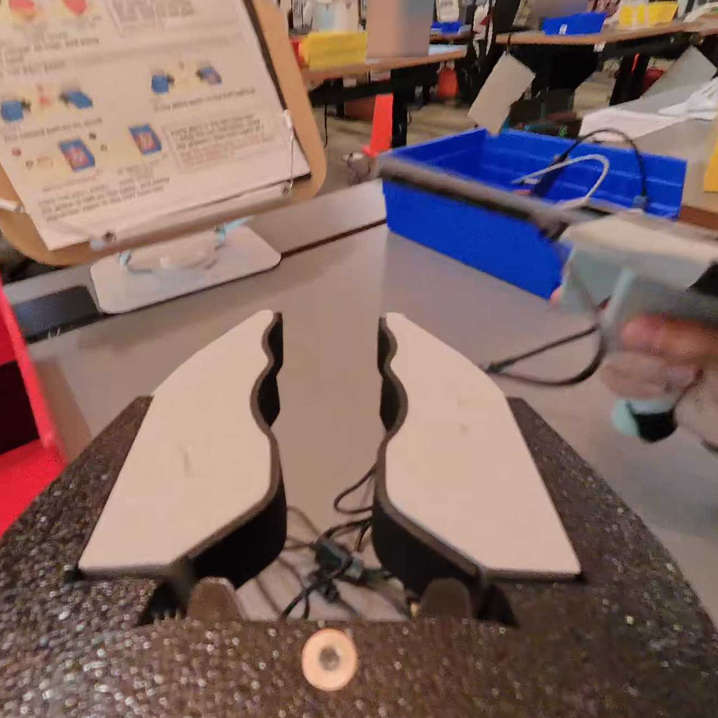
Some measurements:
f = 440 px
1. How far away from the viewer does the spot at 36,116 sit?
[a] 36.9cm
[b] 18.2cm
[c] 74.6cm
a
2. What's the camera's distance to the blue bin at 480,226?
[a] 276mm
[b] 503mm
b
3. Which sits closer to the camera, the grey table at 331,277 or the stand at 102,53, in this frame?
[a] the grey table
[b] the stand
b
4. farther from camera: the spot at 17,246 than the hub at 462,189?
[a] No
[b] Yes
b
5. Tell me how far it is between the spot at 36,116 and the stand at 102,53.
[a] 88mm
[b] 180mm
a
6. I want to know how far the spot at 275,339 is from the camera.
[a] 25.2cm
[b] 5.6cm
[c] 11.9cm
c
